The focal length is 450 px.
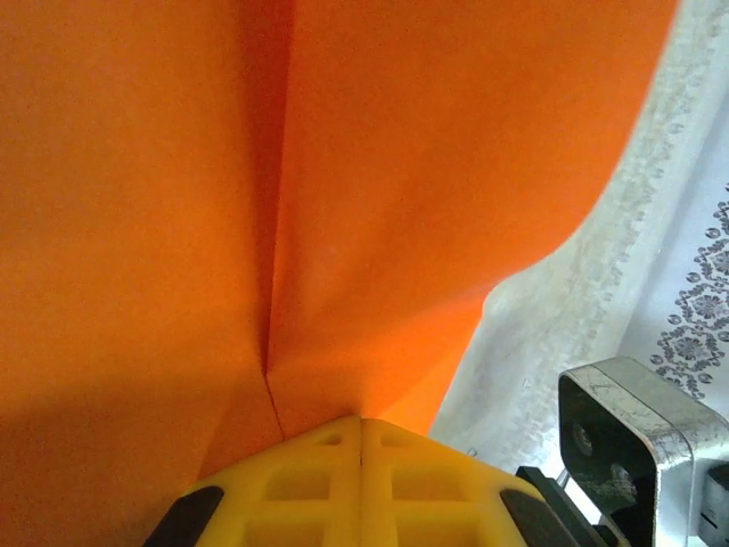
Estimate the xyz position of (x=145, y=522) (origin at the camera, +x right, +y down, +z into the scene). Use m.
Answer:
(-0.031, 0.036, 0.065)

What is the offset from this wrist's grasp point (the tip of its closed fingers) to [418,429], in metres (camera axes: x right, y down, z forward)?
(0.016, 0.006, 0.026)

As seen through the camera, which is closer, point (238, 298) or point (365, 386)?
point (238, 298)

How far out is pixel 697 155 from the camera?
1.670ft

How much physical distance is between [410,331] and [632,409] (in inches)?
2.80

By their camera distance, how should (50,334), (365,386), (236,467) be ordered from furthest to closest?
(365,386), (236,467), (50,334)

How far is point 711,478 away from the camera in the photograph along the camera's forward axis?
4.16 inches

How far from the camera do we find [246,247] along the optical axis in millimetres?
63

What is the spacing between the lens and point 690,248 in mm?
577

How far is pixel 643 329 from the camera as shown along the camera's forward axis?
0.612m

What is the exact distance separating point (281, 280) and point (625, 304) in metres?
0.548

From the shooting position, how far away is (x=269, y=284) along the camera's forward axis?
0.223ft

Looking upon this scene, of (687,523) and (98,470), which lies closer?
(98,470)

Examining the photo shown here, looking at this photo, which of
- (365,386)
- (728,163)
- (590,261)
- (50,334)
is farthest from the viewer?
(728,163)

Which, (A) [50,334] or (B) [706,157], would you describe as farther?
(B) [706,157]

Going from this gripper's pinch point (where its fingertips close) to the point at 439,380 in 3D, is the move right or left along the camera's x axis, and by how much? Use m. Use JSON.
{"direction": "right", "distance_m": 0.021}

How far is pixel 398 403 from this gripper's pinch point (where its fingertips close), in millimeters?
16

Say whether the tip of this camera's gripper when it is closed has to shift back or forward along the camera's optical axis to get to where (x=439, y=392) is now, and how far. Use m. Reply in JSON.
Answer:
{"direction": "forward", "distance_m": 0.029}

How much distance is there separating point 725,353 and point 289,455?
0.687 m

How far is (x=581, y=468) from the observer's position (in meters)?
0.145

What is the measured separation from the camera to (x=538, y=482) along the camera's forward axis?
0.174 metres

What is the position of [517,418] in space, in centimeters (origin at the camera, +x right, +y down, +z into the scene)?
(8.2, 7.2, 22.8)

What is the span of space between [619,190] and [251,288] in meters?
0.225

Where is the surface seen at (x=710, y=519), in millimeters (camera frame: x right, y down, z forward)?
(86, 59, 108)

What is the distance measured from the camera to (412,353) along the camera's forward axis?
10.2 centimetres

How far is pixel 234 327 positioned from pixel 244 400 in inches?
0.51
